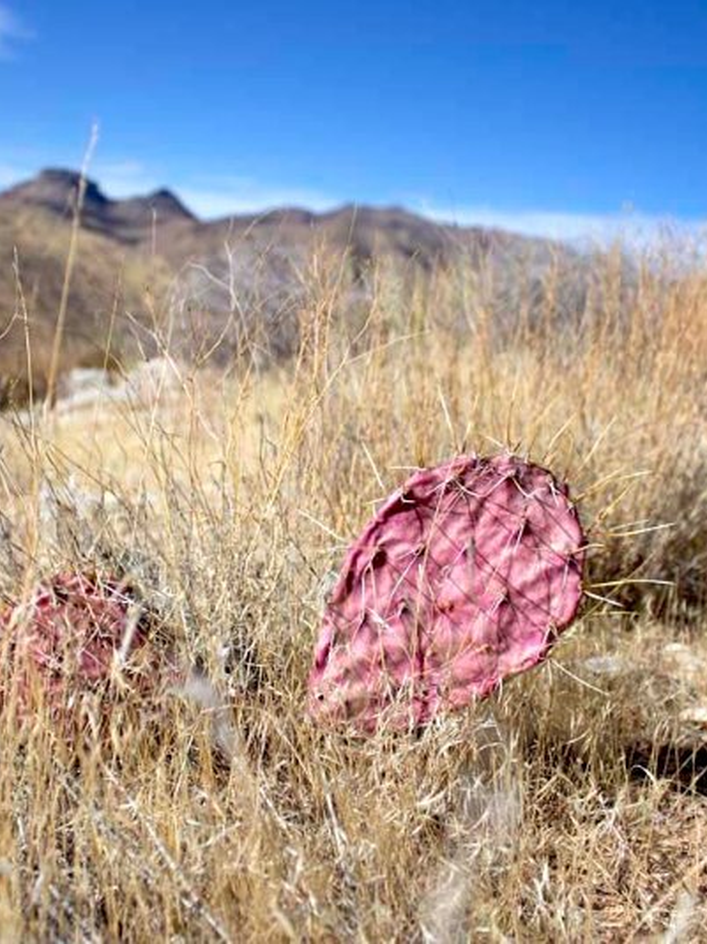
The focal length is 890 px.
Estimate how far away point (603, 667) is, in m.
2.369
